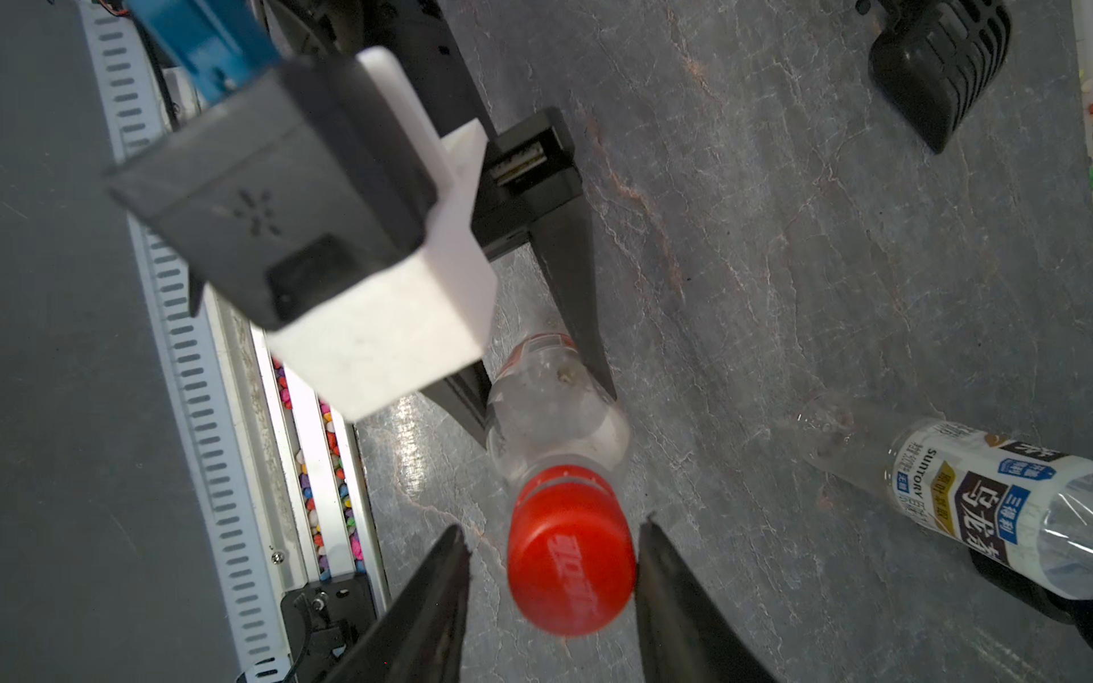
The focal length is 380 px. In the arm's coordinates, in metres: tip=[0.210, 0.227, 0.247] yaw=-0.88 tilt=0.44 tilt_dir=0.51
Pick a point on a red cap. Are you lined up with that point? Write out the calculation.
Red cap: at (572, 550)
Going straight down, the gripper lands at: (552, 550)
Offset right in the image ≈ 0.004 m
Offset up in the image ≈ 0.007 m
Image right, in the arm's axes = (cos(yaw), sin(yaw)) = (cos(-0.88), sin(-0.88)) = (0.637, -0.771)
Image up, in the arm's axes = (-sin(yaw), cos(yaw)) = (0.771, 0.637)
Move = offset right * image right + offset up * image up = 0.004 * (0.637, -0.771) + 0.007 * (0.771, 0.637) = (0.008, 0.001) m
Target = tip + move = (0.210, 0.227) + (0.008, 0.001) = (0.218, 0.228) m
Distance to move = sqrt(0.008^2 + 0.001^2) = 0.008 m
Lined up (within 0.02 m)? 0.008 < 0.02, so yes
